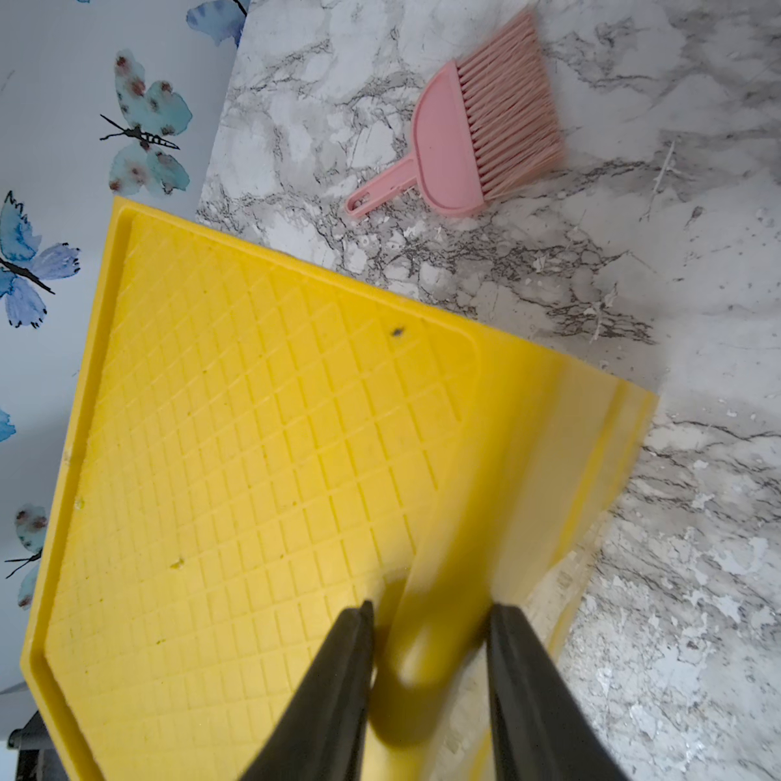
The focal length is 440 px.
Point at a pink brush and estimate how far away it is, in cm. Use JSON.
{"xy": [474, 135], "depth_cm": 33.4}
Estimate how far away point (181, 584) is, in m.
0.143
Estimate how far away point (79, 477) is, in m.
0.186
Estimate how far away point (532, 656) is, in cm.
7.6
